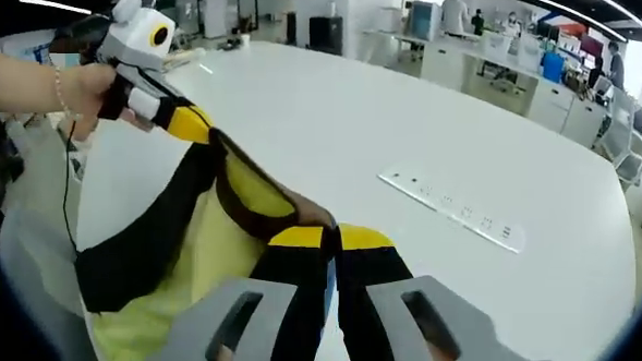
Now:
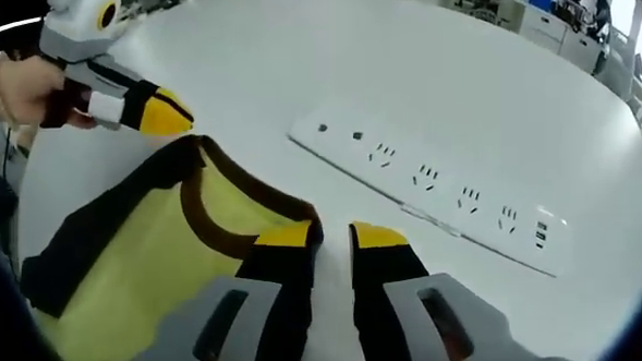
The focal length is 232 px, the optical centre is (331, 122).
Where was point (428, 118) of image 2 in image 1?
[448, 175]
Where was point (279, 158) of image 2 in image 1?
[375, 189]
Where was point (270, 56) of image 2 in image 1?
[353, 127]
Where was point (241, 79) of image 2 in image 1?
[337, 140]
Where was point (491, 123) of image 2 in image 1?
[482, 180]
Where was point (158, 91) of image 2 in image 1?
moved
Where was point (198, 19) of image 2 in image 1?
[272, 75]
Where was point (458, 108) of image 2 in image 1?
[465, 171]
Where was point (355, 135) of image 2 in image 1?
[412, 181]
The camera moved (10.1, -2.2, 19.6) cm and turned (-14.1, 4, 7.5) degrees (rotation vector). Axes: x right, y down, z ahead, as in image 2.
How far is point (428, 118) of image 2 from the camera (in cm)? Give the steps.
In image 1: (448, 175)
Lens distortion: too large to triangulate
Depth by eye ≈ 22.6 cm
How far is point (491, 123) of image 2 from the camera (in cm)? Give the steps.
In image 1: (482, 180)
Lens distortion: too large to triangulate
Depth by eye ≈ 21.4 cm
